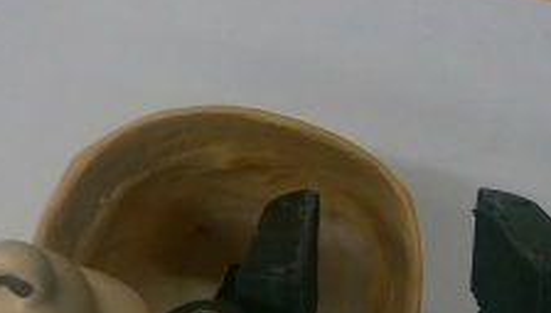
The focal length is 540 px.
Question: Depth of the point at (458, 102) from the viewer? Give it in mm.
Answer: ~196 mm

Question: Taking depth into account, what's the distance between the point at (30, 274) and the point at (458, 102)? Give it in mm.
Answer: ~160 mm

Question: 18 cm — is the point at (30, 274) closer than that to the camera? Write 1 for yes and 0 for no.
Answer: 1

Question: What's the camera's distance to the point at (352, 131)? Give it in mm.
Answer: ~196 mm

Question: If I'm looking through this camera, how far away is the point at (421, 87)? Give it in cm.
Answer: ~20.0 cm

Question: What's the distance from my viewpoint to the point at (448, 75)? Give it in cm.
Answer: ~20.1 cm

